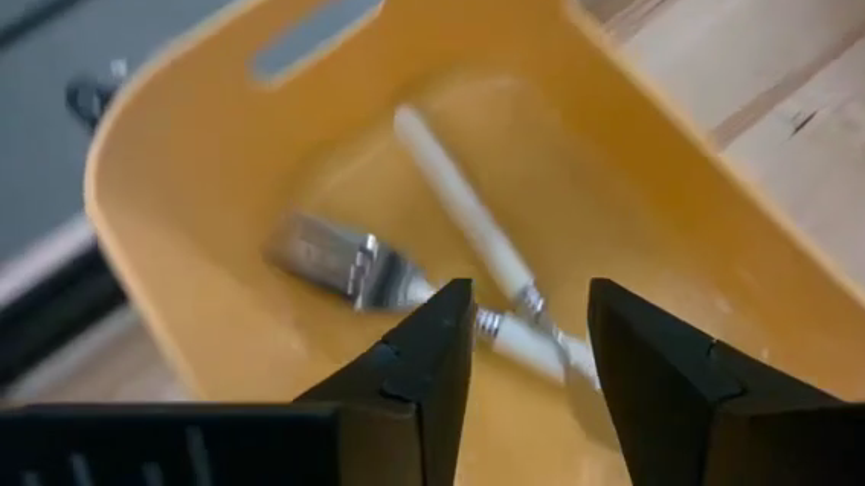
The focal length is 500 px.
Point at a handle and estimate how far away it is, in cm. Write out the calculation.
Location: (469, 212)
Edges: (398, 110), (522, 289)
Apparent size = sqrt((522 - 398)^2 + (289 - 110)^2) = 218 px
Actual size: about 8.3 cm
Distance from the camera = focal length * actual size / apparent size = 500 * 8.3 / 218 = 19.0 cm
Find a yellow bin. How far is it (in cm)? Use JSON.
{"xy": [229, 148], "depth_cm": 15.1}
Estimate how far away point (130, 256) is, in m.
0.114
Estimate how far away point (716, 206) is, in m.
0.151
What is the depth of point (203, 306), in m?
0.124
